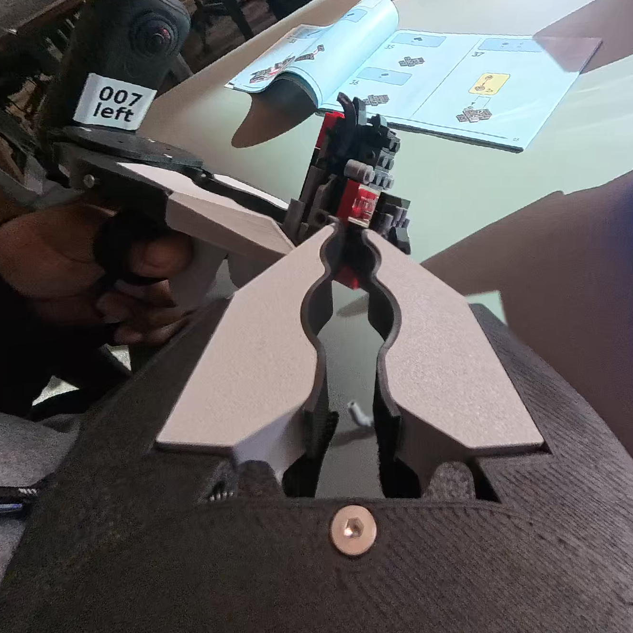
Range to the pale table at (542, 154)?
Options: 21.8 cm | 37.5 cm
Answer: 21.8 cm
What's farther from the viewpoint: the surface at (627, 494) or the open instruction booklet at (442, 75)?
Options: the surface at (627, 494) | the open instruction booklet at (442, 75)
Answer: the open instruction booklet at (442, 75)
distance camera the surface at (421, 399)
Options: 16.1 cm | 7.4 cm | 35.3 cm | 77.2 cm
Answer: 7.4 cm
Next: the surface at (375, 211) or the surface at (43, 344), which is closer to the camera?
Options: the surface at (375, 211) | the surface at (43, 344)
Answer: the surface at (375, 211)
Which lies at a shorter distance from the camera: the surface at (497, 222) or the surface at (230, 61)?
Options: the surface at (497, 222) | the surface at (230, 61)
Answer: the surface at (497, 222)
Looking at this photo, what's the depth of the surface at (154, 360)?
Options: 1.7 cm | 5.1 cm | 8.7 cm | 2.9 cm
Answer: 8.7 cm
